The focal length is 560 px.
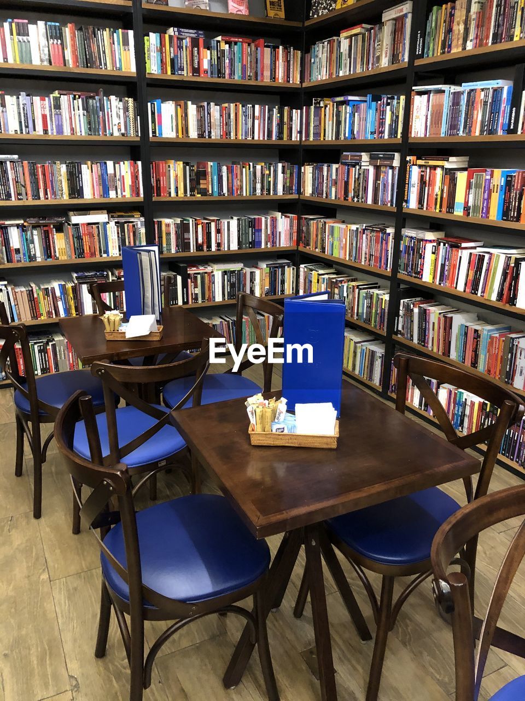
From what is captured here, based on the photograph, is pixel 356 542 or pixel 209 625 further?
pixel 209 625

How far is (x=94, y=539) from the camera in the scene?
7.26 ft

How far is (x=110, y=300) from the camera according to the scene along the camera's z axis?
12.3 feet

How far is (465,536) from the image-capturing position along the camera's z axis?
39.6 inches

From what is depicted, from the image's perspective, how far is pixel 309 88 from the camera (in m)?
3.86

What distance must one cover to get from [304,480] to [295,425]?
0.21m

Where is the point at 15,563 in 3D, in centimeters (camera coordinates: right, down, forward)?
(-93, 80, 209)

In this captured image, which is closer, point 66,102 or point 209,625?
point 209,625

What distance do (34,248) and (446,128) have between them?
2512 millimetres

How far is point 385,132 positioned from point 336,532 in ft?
8.28

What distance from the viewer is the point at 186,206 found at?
162 inches

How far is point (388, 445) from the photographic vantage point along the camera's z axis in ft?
4.87

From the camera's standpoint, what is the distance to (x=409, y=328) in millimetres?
3262

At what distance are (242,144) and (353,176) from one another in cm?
83

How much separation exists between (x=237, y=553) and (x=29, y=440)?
1358 millimetres

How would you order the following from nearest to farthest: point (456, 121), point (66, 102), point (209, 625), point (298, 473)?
point (298, 473) → point (209, 625) → point (456, 121) → point (66, 102)

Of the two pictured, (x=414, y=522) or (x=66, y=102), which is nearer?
(x=414, y=522)

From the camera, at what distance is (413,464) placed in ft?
4.55

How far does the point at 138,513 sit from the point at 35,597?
676 millimetres

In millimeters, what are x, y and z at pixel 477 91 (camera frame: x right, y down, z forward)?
(1003, -1207, 2594)

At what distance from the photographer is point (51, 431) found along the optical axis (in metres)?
3.05

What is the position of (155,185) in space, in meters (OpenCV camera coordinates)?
(-0.71, -1.09, 3.68)

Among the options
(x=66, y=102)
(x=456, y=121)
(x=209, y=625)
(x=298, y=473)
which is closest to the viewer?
(x=298, y=473)
